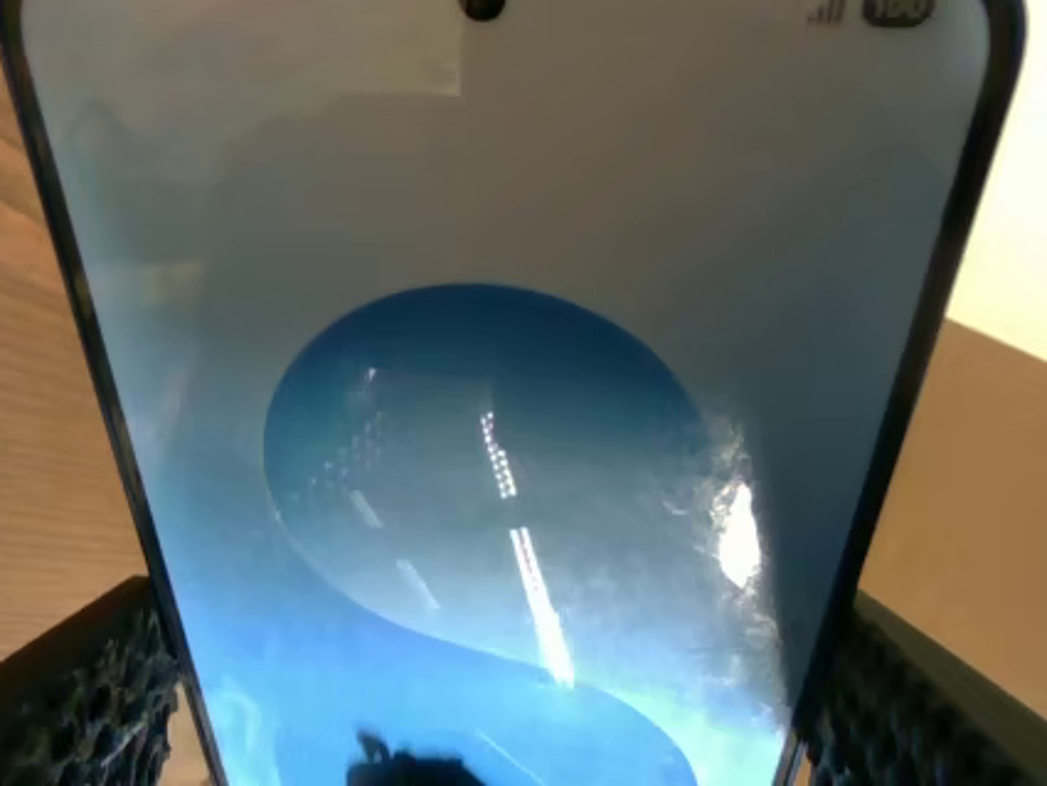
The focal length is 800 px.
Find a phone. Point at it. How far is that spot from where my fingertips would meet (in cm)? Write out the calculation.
Where the fingertips would meet: pixel (492, 626), depth: about 9.5 cm
Phone: pixel (508, 181), depth: about 6.5 cm
Forward = object depth - fingertip depth = 6.5 - 9.5 = -3.0 cm
Right of the fingertips: about 0.2 cm
Down from the fingertips: about -4.7 cm
Straight-line distance = sqrt(forward^2 + right^2 + down^2) = sqrt((-3.0)^2 + 0.2^2 + (-4.7)^2) = 5.6 cm
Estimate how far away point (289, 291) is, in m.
0.070
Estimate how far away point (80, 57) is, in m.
0.062
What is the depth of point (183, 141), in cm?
6.5
